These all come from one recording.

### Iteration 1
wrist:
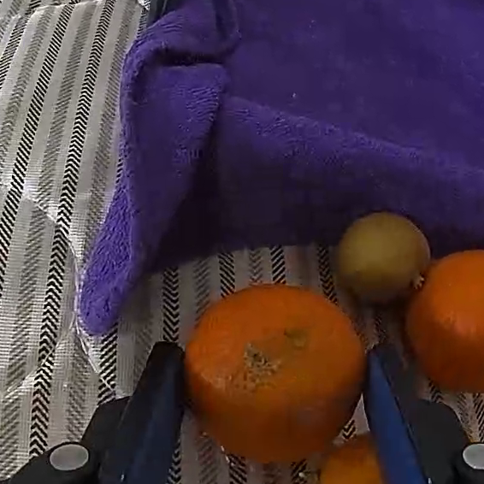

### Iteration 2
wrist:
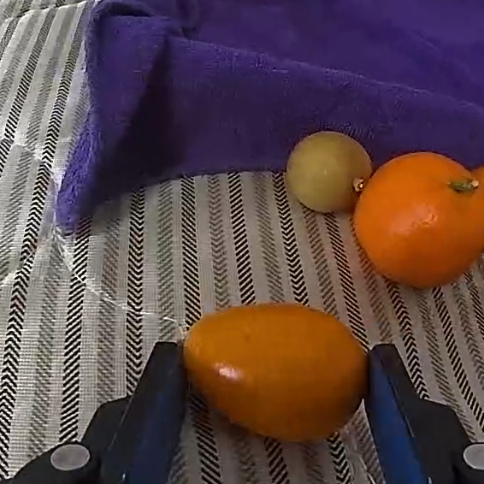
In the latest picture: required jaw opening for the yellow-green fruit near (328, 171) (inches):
1
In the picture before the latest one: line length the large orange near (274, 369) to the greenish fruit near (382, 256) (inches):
2
